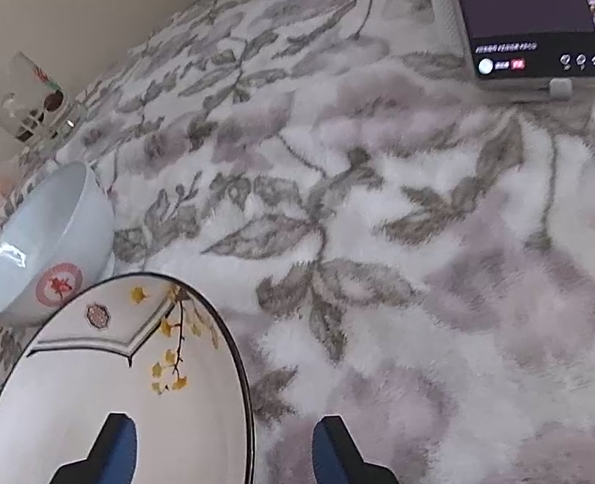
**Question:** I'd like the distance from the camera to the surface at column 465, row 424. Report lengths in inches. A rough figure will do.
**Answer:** 5 in

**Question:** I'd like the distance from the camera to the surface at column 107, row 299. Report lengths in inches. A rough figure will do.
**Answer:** 8 in

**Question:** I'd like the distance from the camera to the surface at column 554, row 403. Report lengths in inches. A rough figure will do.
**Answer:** 5 in

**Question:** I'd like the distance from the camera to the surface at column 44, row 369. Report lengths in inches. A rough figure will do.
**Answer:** 8 in

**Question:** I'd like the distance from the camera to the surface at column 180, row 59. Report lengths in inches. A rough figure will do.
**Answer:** 16 in

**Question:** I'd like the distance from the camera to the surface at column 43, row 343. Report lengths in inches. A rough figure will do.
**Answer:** 8 in

